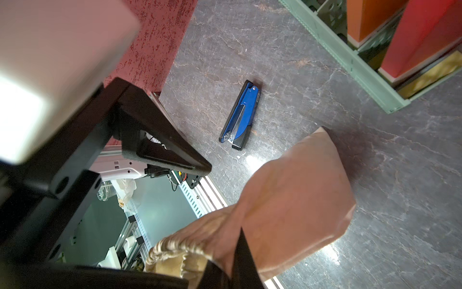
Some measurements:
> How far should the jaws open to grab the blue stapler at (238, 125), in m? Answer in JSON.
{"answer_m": 0.055}
